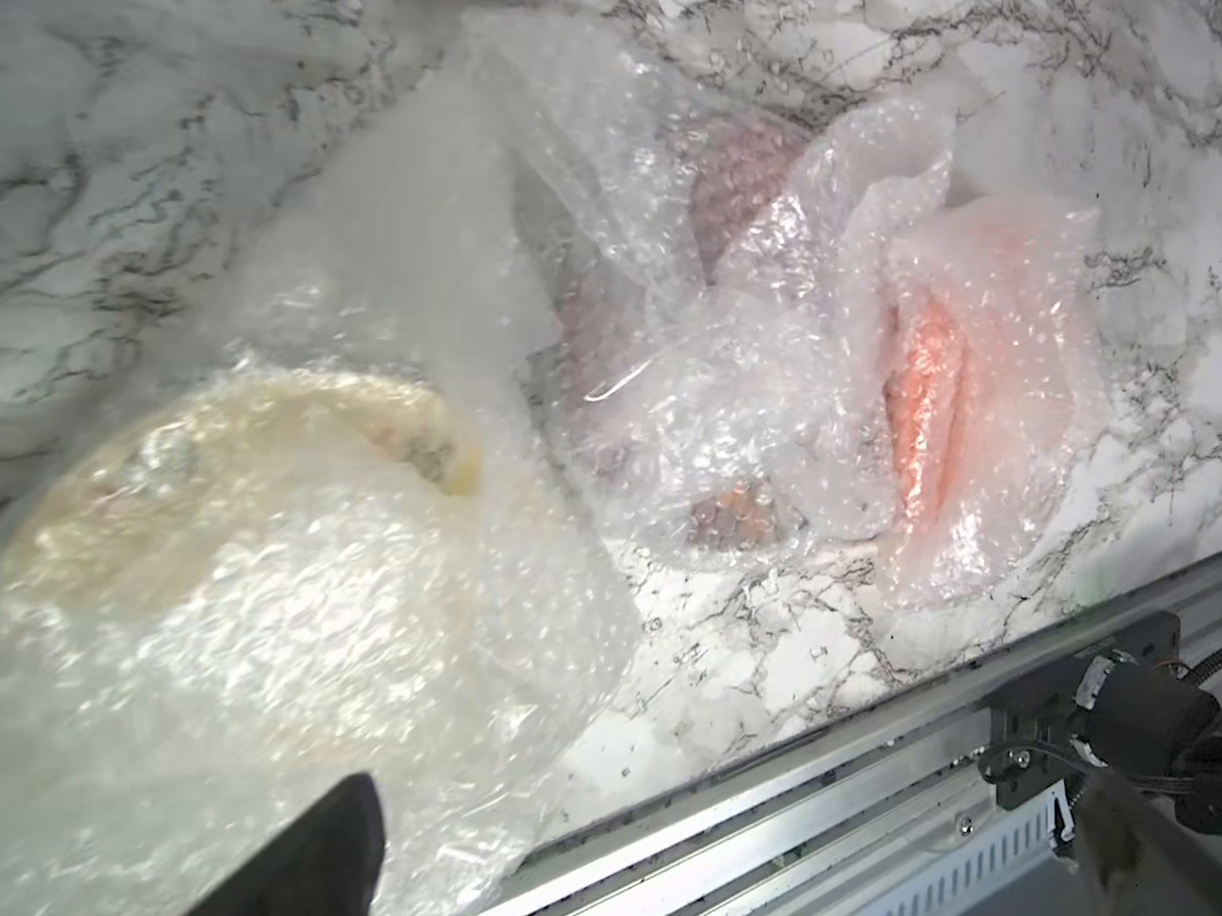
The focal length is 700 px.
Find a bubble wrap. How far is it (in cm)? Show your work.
Pixel: (303, 589)
Endpoints: (66, 470), (479, 901)
Size in pixels = √((479 - 66)² + (901 - 470)²) = 597 px
True size ≈ 15.3 cm
Depth = focal length · true size / size in pixels = 700 · 15.3 / 597 = 17.9 cm
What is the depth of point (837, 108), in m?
0.311
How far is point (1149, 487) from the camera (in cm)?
48.1
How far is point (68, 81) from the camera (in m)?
0.179
